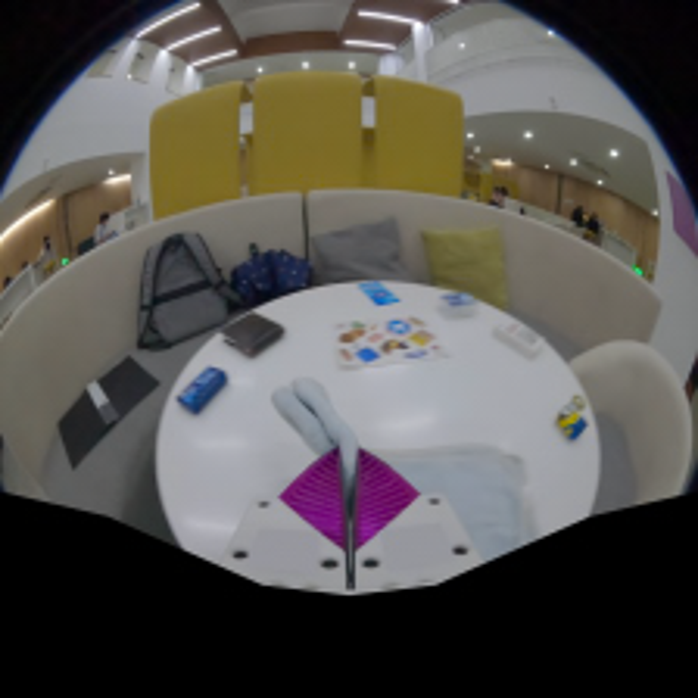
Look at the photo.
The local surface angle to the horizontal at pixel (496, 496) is 1 degree.
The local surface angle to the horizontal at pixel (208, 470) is 0 degrees.
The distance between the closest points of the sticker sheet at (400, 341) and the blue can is 203 mm.
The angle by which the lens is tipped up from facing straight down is 52 degrees.
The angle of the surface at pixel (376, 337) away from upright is 89 degrees.
